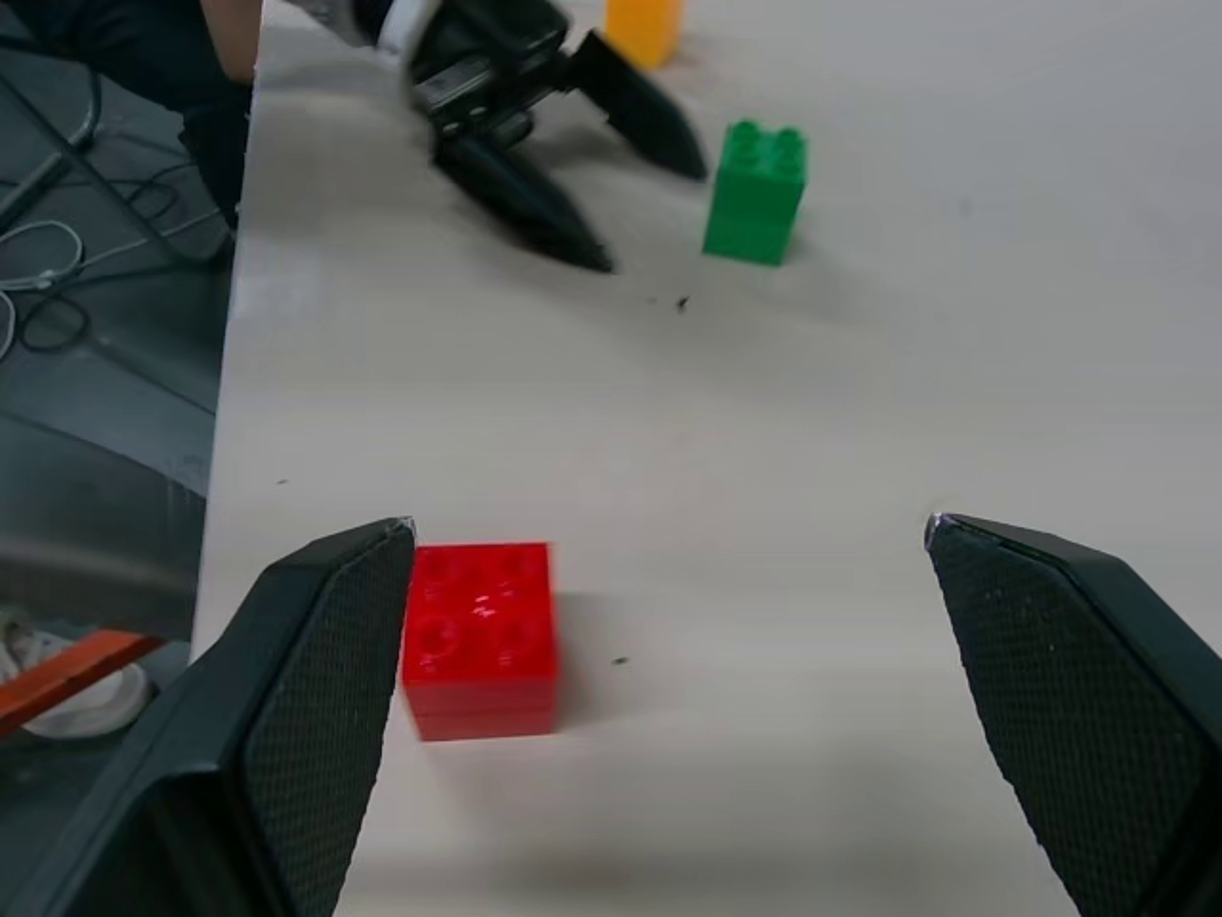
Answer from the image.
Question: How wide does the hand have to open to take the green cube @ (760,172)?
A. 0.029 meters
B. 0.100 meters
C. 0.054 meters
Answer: A

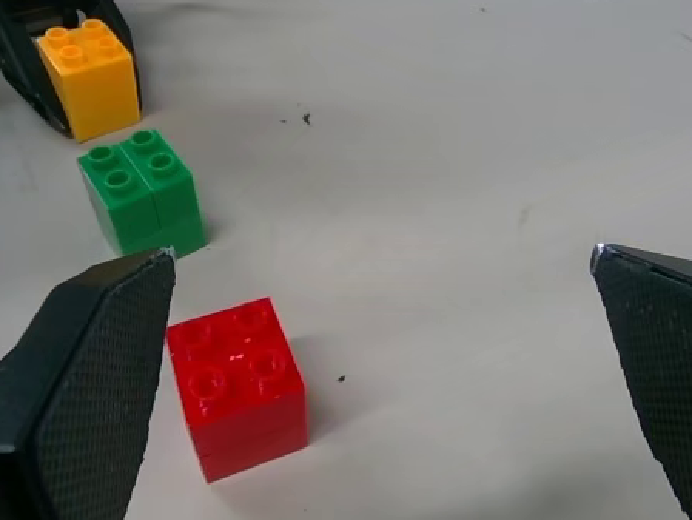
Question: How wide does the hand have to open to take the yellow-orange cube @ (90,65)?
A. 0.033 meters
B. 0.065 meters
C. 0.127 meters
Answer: A

